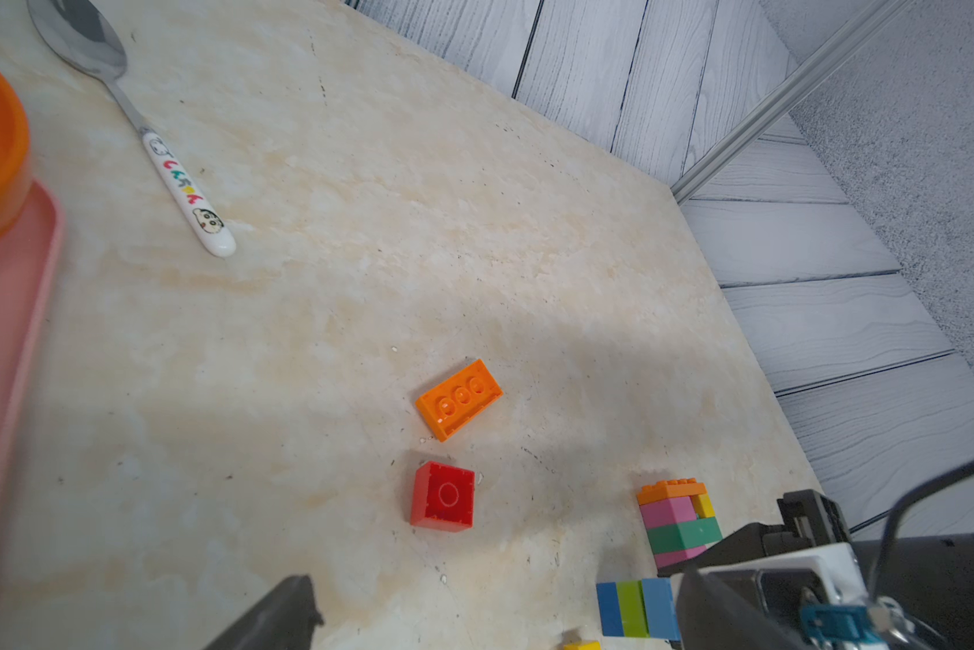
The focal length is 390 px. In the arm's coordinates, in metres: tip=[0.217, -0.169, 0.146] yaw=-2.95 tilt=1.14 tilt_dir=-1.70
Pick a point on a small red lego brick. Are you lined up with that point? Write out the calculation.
Small red lego brick: pixel (446, 485)
Spot straight below the gripper: (332, 612)
Gap right in the image ≈ 0.047 m
Gap up in the image ≈ 0.060 m
Image right, in the arm's axes = (cos(yaw), sin(yaw)) = (cos(-2.95), sin(-2.95)) = (-0.982, -0.190)
Image up, in the arm's axes = (-sin(yaw), cos(yaw)) = (0.190, -0.982)
Move = gap right × image right + gap up × image up = 0.047 × (-0.982, -0.190) + 0.060 × (0.190, -0.982) = (-0.035, -0.068) m
New position = tip + move = (0.217, -0.169) + (-0.035, -0.068) = (0.182, -0.237) m
Length of the move = √((-0.035)² + (-0.068)²) = 0.076 m
Lined up (within 0.02 m)? 0.076 ≥ 0.02, so no
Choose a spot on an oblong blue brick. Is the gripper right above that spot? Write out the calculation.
Oblong blue brick: pixel (607, 588)
Spot straight below the gripper: (332, 612)
Gap right in the image ≈ 0.182 m
Gap up in the image ≈ 0.017 m
Image right, in the arm's axes = (cos(yaw), sin(yaw)) = (cos(-2.95), sin(-2.95)) = (-0.982, -0.190)
Image up, in the arm's axes = (-sin(yaw), cos(yaw)) = (0.190, -0.982)
Move = gap right × image right + gap up × image up = 0.182 × (-0.982, -0.190) + 0.017 × (0.190, -0.982) = (-0.175, -0.051) m
New position = tip + move = (0.217, -0.169) + (-0.175, -0.051) = (0.042, -0.220) m
Length of the move = √((-0.175)² + (-0.051)²) = 0.182 m
Lined up (within 0.02 m)? 0.182 ≥ 0.02, so no
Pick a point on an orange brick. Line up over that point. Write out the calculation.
Orange brick: pixel (453, 403)
Spot straight below the gripper: (332, 612)
Gap right in the image ≈ 0.053 m
Gap up in the image ≈ 0.115 m
Image right, in the arm's axes = (cos(yaw), sin(yaw)) = (cos(-2.95), sin(-2.95)) = (-0.982, -0.190)
Image up, in the arm's axes = (-sin(yaw), cos(yaw)) = (0.190, -0.982)
Move = gap right × image right + gap up × image up = 0.053 × (-0.982, -0.190) + 0.115 × (0.190, -0.982) = (-0.030, -0.123) m
New position = tip + move = (0.217, -0.169) + (-0.030, -0.123) = (0.187, -0.292) m
Length of the move = √((-0.030)² + (-0.123)²) = 0.127 m
Lined up before moving (within 0.02 m)? 0.127 ≥ 0.02, so no
